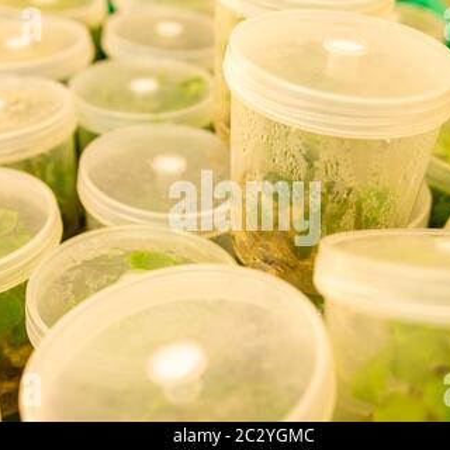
I need to know: is the container lid at x=187, y=352 over 0.4 m from the camera? Yes or no?
Answer:
no
Which has the larger distance to the camera, the spot at pixel x=438, y=284 or the spot at pixel x=0, y=373?
Answer:
spot at pixel x=0, y=373
At what distance from the camera does the spot at pixel x=168, y=383 appear, in meters? Number only.
Answer:
0.273
Range to the spot at pixel x=311, y=350, in meters? Number only.
Answer:
0.275
